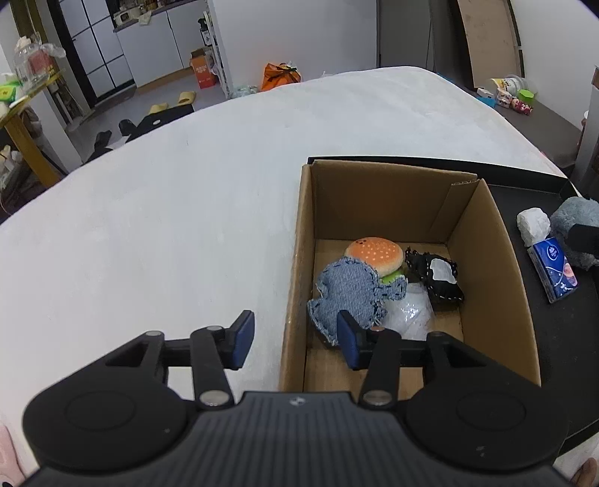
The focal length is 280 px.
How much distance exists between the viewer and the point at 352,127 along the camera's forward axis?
15.68 inches

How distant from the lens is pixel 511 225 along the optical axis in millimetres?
254

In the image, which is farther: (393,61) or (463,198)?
(393,61)

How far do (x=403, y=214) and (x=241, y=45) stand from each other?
1341 mm

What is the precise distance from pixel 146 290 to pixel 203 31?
1597 millimetres

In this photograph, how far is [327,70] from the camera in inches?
51.28

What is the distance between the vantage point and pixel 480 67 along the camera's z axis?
1.683 ft

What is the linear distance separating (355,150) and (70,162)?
168.6cm

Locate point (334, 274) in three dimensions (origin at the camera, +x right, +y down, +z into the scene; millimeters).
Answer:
(26, 17, 189)

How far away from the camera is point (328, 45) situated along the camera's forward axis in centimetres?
118.8

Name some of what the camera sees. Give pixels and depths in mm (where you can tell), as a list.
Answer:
- white bed [169,225]: 322 mm
- burger plush [376,255]: 203 mm
- black pouch [438,281]: 198 mm
- cardboard box [487,262]: 171 mm
- denim plush [352,296]: 176 mm
- clear bag [410,311]

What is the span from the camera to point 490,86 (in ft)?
1.680

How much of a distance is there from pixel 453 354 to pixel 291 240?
0.722 ft

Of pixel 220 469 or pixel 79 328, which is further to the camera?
pixel 79 328

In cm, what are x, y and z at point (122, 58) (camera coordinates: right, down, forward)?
(-170.9, -187.8, 184.0)

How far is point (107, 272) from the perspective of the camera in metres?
0.292

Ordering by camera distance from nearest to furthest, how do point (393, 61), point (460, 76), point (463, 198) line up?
point (463, 198), point (460, 76), point (393, 61)

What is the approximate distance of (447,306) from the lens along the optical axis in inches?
8.40
